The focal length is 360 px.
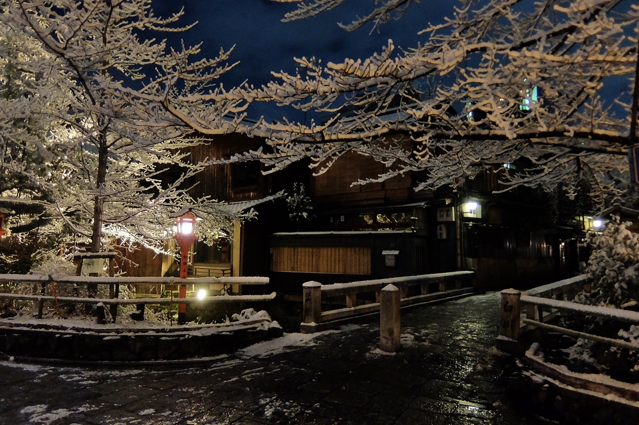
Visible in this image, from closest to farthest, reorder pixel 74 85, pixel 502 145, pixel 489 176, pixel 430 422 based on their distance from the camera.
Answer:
pixel 430 422 → pixel 502 145 → pixel 74 85 → pixel 489 176

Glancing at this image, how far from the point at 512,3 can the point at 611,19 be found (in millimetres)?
2330

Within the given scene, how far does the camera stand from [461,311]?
479 inches

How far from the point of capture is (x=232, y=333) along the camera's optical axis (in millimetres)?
8102

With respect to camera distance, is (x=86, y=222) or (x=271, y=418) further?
(x=86, y=222)

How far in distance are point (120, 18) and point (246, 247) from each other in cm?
1243

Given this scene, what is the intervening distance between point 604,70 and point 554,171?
4992mm

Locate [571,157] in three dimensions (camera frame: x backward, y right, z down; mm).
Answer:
(-7820, 5460, -1198)

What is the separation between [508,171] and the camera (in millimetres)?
22547

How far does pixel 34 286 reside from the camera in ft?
32.0

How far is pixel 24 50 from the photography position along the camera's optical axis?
30.5ft

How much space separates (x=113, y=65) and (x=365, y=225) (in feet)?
45.4

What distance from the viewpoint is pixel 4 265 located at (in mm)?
10922

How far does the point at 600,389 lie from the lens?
4.96 meters

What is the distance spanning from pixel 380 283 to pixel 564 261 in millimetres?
24977

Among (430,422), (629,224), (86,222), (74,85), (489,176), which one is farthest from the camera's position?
(489,176)

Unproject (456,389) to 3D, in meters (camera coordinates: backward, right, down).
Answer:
(-5.75, 2.19, 2.83)

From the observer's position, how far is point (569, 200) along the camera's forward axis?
82.5 ft

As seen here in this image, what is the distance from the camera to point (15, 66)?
12078 millimetres

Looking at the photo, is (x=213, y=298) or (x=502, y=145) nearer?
(x=502, y=145)

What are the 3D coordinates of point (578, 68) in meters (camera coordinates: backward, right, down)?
(-5.05, 3.62, -2.02)

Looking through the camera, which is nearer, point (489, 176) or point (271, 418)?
point (271, 418)

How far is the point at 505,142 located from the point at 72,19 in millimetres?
9535
